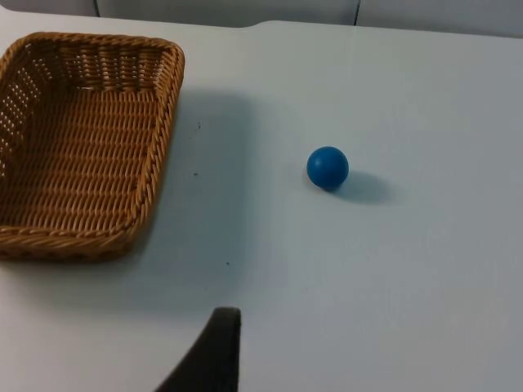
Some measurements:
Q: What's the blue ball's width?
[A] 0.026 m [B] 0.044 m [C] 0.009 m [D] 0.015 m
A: B
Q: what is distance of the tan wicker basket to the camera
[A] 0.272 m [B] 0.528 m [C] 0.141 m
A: B
